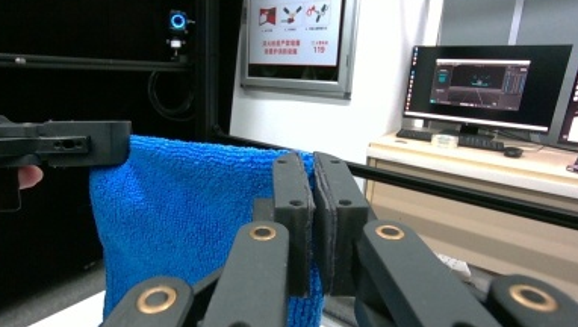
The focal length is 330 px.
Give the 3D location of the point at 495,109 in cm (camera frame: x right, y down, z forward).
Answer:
(93.6, -24.4, 151.7)

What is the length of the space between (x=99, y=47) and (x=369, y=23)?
1.08 m

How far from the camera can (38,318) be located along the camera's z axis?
128.6cm

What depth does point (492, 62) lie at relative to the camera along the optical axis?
148.7 centimetres

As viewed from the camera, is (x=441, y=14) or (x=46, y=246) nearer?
(x=46, y=246)

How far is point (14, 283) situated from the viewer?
126.3 centimetres

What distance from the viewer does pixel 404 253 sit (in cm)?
6.4

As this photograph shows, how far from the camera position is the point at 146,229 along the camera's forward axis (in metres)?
0.17

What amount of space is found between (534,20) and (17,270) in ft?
8.19

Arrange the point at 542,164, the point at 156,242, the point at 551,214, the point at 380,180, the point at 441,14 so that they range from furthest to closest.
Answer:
1. the point at 441,14
2. the point at 542,164
3. the point at 380,180
4. the point at 551,214
5. the point at 156,242

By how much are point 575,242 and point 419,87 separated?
2.977 ft

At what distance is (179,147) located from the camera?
0.17 metres

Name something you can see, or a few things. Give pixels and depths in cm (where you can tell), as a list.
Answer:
- instruction poster [297, 23]: 150.2 cm
- blue ring light [177, 21]

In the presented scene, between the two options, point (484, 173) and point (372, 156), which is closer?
point (484, 173)

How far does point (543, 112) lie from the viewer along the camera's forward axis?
141.3 centimetres

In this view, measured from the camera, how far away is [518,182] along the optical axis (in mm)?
1142

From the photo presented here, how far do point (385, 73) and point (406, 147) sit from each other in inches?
14.36

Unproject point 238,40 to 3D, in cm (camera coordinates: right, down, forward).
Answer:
(-22.8, -55.4, 145.9)
